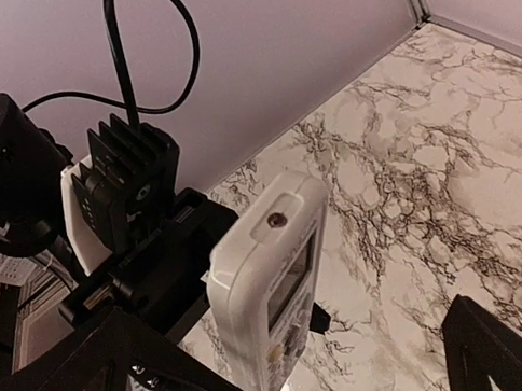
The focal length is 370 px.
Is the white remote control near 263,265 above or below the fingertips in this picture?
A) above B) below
A)
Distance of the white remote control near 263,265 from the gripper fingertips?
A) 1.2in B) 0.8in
B)
